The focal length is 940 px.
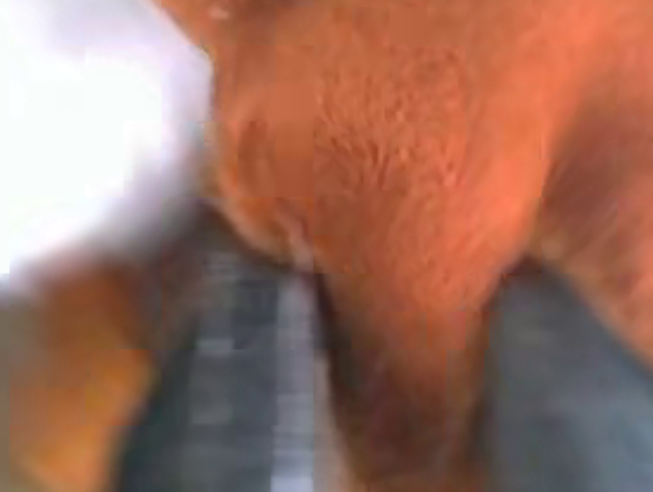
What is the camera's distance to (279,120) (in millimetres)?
80

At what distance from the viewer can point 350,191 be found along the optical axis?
0.08 m

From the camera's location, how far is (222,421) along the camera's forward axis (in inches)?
2.59

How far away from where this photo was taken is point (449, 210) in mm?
75

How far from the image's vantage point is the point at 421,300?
0.08m

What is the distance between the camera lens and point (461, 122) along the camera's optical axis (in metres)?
0.07

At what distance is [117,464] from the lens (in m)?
0.07

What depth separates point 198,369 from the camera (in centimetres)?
7.1

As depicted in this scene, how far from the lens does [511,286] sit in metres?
0.08

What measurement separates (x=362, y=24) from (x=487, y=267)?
2.3 centimetres

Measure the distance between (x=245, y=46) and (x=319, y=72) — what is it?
0.01 metres

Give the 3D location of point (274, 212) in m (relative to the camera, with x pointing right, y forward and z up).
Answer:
(-0.005, 0.082, 0.003)

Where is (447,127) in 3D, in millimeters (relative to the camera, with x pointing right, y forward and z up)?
(10, 74, 9)

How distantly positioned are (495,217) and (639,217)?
0.03 meters

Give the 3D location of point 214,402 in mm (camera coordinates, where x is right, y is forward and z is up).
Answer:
(-8, 68, -11)

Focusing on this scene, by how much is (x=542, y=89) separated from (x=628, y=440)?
0.03 m
